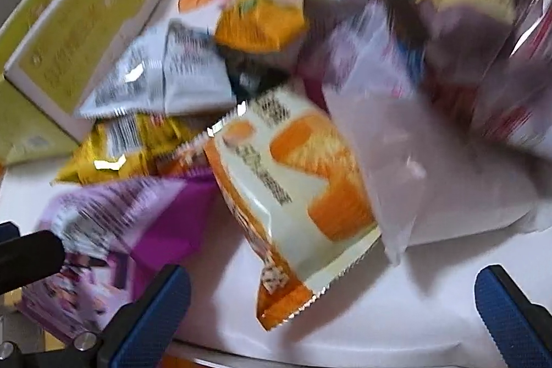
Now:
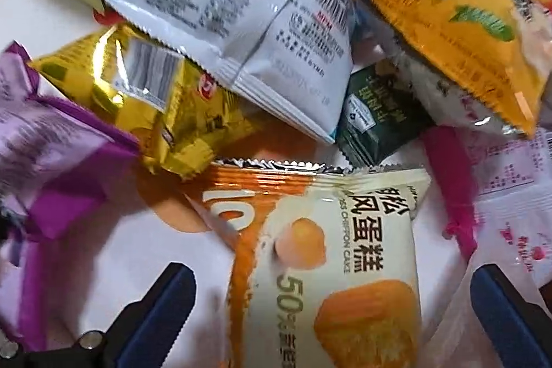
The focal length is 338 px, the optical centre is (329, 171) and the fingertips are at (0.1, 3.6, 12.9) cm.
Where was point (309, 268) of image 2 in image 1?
[249, 136]
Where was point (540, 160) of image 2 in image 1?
[352, 41]
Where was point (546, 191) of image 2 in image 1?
[369, 53]
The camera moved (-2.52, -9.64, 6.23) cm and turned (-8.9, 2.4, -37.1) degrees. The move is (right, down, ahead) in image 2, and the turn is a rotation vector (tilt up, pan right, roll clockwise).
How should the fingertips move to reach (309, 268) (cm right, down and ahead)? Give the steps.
In image 1: (249, 136)
Lens distortion: small
Without the rotation = (249, 136) rotated by (8.9, -2.4, 37.1) degrees = (288, 36)
Parallax in y = 36 - 268 = -232 px
Pixels from centre = 36 - 171 = -135 px
Depth = (focal length * move down - pixels from centre * move ahead) / parallax = (338 * (-9.64) - (-135) * 6.23) / (-232) = (-3258.32 - (-841.05)) / (-232) = -2417.27 / (-232) = 10.4 cm
Right of the camera = (x - centre x) * depth / focal length = (309 - 329) * 10.4 / 338 = -0.6 cm
Down from the camera = (y - centre y) * depth / focal length = (268 - 171) * 10.4 / 338 = 3.0 cm
From the fingertips = (right, down, depth) - fingertips = (-0.6, 3.0, 10.4) - (0.1, 3.6, 12.9) = (-0.7, -0.6, -2.5) cm
Between the fingers? maybe
